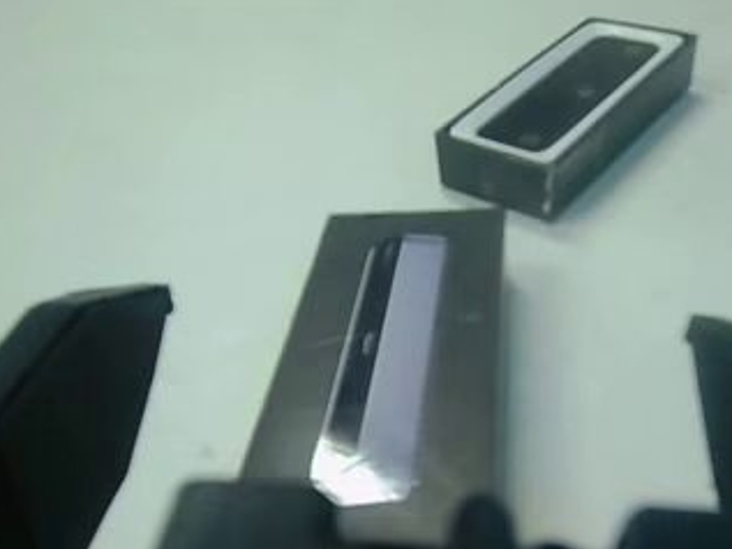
Q1. How much farther from the camera is the point at <527, 480> than the point at <49, 414>?
A1. Along the optical axis, the point at <527, 480> is offset behind the point at <49, 414> by 6.9 cm.

Q2. What's the extra depth of the point at <580, 28> beyond the point at <499, 243>?
A2. The additional distance from the camera to the point at <580, 28>, beyond the point at <499, 243>, is 9.6 cm.

Q3. I'd like to know the distance between the point at <527, 480> and the point at <49, 414>.
A3. The segment joining the point at <527, 480> and the point at <49, 414> has a length of 10.8 cm.

Q4. How far off is the point at <220, 206> from whoever took this picture?
A4. The point at <220, 206> lies at roughly 27.2 cm from the camera.

Q5. Camera distance of the point at <213, 146>?
A5. The depth of the point at <213, 146> is 31.1 cm.

